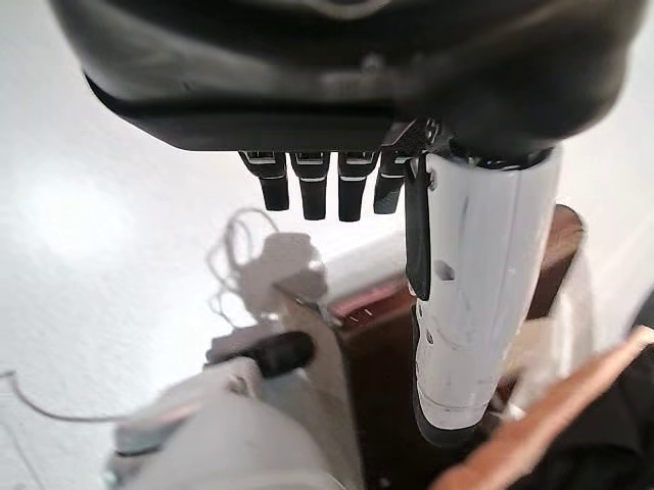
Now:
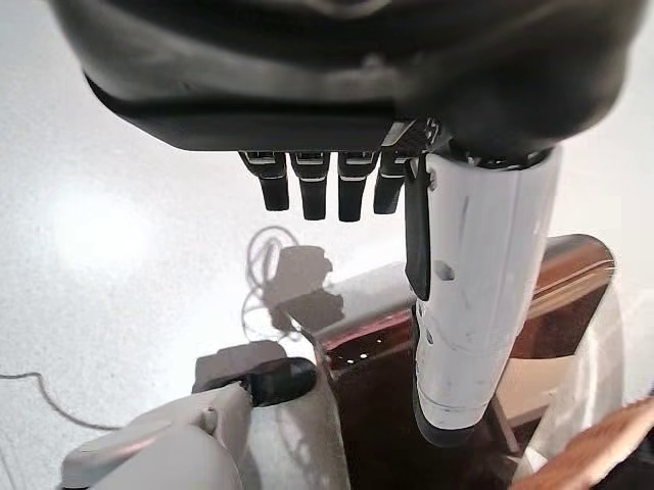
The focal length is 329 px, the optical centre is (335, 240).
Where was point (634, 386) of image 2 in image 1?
[604, 343]
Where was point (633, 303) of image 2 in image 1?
[600, 268]
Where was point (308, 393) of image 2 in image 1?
[306, 364]
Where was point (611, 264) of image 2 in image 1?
[580, 231]
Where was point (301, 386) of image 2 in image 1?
[299, 358]
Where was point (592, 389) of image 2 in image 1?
[563, 347]
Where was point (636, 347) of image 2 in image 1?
[602, 308]
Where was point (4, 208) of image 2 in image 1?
out of view
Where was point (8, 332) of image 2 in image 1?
out of view
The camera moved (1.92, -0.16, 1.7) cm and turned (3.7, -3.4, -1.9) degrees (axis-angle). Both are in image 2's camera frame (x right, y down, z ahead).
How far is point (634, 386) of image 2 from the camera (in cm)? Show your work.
In image 1: (604, 343)
Lens distortion: small
With the camera's turn undone = (604, 343) rotated by (-3.7, 3.4, 1.9) degrees = (641, 383)
Shift in x = 641 - 634 = 7 px, too small to triangulate
Estimated depth ≈ 63.4 cm
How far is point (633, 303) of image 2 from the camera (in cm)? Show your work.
In image 1: (600, 268)
Lens distortion: small
With the camera's turn undone = (600, 268) rotated by (-3.7, 3.4, 1.9) degrees = (635, 301)
Shift in x = 635 - 633 = 2 px, too small to triangulate
Estimated depth ≈ 68.1 cm
